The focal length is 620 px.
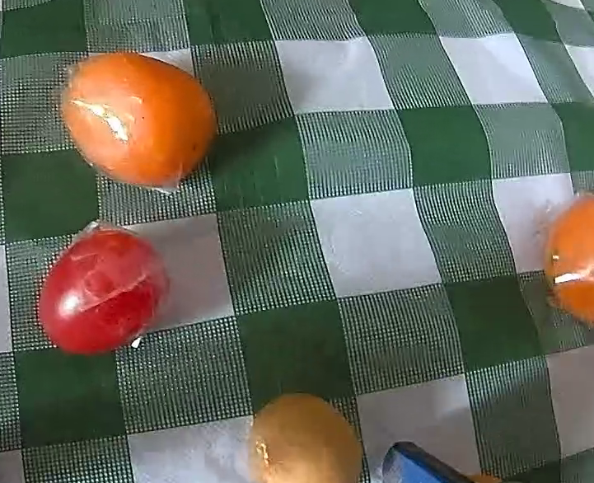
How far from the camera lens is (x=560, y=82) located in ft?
0.68

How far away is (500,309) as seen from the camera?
0.17 meters

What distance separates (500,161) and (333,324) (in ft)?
0.26

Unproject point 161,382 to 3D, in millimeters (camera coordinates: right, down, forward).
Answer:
(-32, 34, 144)

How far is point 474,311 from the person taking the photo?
0.17 meters

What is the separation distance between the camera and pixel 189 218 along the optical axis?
16.1 centimetres

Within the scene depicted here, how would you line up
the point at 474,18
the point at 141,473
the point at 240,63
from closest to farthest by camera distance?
the point at 141,473 < the point at 240,63 < the point at 474,18

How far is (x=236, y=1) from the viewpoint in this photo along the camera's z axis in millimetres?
192

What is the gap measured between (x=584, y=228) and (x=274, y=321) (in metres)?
0.09

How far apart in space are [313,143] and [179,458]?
95 millimetres

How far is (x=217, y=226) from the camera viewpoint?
0.532ft

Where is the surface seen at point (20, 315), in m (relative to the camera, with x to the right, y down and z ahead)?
(-0.069, 0.018, 0.142)

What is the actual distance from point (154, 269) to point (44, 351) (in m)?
0.04

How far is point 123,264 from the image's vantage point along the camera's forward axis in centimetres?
13.5

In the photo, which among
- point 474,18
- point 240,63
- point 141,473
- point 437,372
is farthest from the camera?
point 474,18

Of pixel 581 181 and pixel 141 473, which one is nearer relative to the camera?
pixel 141 473

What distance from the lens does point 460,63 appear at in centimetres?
19.9

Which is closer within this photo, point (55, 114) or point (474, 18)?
point (55, 114)

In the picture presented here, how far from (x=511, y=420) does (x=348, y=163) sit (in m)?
0.09

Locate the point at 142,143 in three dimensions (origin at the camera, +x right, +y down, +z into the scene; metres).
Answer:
(-0.037, -0.024, 0.144)

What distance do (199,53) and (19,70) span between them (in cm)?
5.5

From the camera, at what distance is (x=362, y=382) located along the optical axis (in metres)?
0.15

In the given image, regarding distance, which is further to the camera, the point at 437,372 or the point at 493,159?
the point at 493,159
